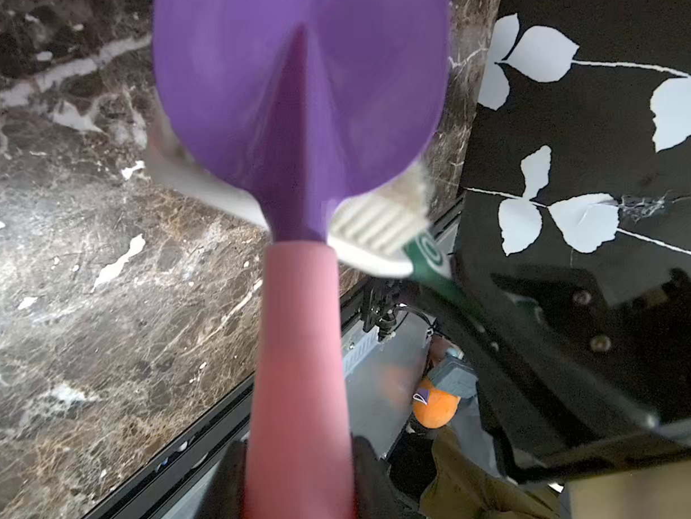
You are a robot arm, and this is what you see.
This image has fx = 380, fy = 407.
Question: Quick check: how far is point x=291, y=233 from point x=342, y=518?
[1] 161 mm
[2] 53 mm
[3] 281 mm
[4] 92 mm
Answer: [2] 53 mm

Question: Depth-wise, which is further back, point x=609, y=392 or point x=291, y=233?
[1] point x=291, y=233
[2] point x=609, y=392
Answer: [2] point x=609, y=392

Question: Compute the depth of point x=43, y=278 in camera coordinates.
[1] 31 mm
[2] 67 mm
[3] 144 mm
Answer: [3] 144 mm

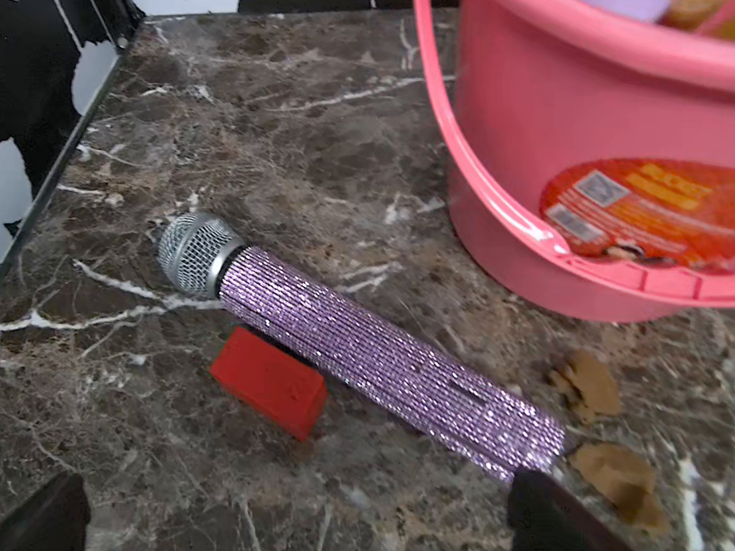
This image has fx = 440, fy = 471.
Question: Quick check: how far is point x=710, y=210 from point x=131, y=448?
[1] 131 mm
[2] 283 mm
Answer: [2] 283 mm

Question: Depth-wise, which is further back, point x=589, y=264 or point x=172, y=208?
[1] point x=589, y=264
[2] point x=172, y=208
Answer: [2] point x=172, y=208

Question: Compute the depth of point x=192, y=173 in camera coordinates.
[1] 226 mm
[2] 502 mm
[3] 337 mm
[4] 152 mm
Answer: [3] 337 mm

